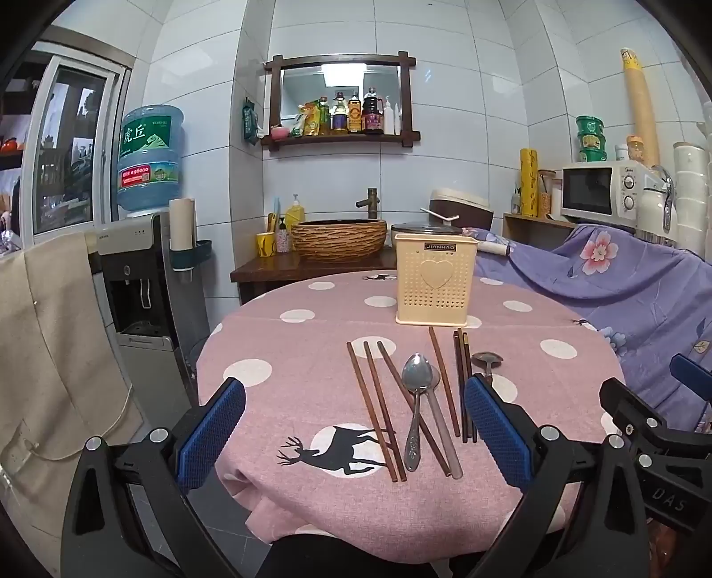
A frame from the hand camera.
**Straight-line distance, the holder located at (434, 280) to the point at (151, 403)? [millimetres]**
It's about 1170 millimetres.

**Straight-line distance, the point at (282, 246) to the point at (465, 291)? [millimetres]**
It's about 944 millimetres.

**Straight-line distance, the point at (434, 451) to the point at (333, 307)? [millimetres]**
It's about 399 millimetres.

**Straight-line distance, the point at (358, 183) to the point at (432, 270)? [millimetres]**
It's about 974 millimetres.

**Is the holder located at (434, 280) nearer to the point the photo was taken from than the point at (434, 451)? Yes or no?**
no

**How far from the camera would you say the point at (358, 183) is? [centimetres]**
Roughly 125.9 centimetres from the viewpoint.

